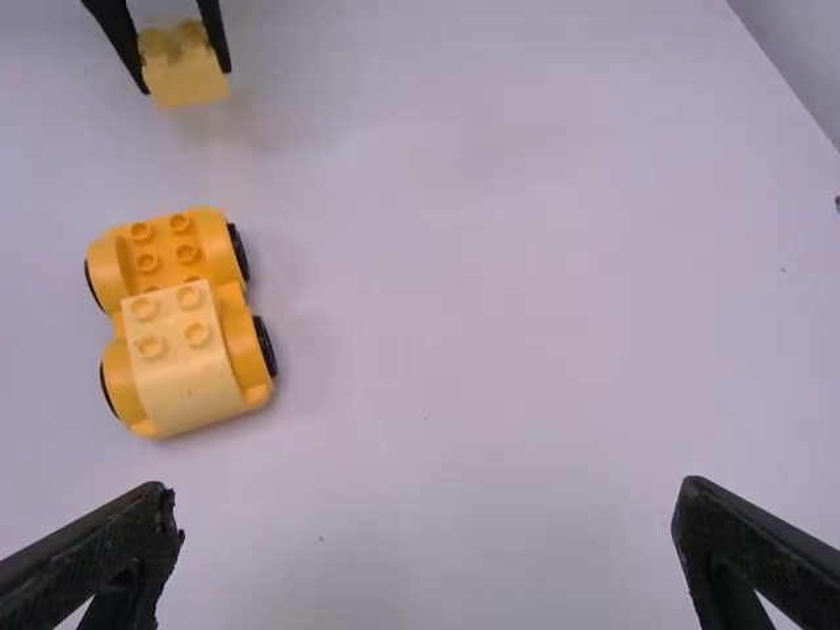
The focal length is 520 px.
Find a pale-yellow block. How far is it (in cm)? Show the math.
Location: (188, 387)
Edges: (159, 290), (199, 424)
Size in pixels = √((199 − 159)² + (424 − 290)²) = 140 px
True size ≈ 5.2 cm
Distance from the camera = focal length × true size / size in pixels = 520 × 5.2 / 140 = 19.3 cm
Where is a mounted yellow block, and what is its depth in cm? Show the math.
Location: (181, 72)
Edges: (175, 27), (190, 104)
Size in pixels = √((190 − 175)² + (104 − 27)²) = 78 px
True size ≈ 3.3 cm
Distance from the camera = focal length × true size / size in pixels = 520 × 3.3 / 78 = 22.0 cm
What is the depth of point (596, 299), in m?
0.257
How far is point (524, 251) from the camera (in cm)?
26.4
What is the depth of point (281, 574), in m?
0.191
